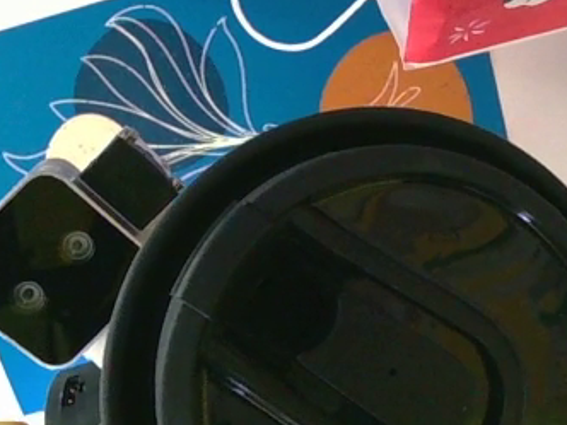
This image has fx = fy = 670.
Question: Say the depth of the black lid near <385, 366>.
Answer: 9.0 centimeters

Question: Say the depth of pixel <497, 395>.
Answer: 9.0 centimeters

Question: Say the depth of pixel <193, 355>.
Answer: 8.9 centimeters

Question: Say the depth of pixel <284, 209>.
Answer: 9.2 centimeters

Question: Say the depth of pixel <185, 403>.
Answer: 8.9 centimeters

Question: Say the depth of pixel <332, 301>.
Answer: 9.1 centimeters

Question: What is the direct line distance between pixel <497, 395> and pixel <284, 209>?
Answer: 3.9 centimeters

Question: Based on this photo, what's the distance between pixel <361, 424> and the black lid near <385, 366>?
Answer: 0.8 centimeters

